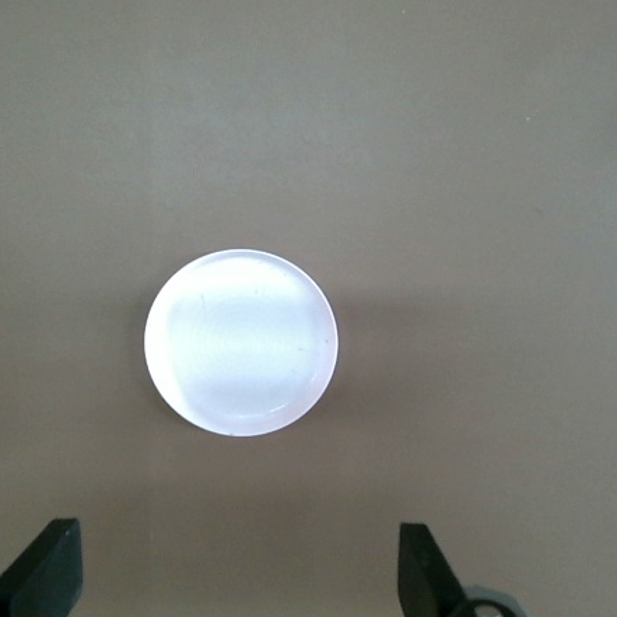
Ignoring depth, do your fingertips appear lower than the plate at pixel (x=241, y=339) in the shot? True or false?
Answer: True
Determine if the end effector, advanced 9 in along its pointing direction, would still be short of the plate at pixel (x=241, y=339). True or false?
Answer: True
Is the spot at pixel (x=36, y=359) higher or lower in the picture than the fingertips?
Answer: Higher
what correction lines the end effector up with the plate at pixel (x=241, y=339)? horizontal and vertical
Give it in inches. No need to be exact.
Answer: Left by 1 in; up by 1 in
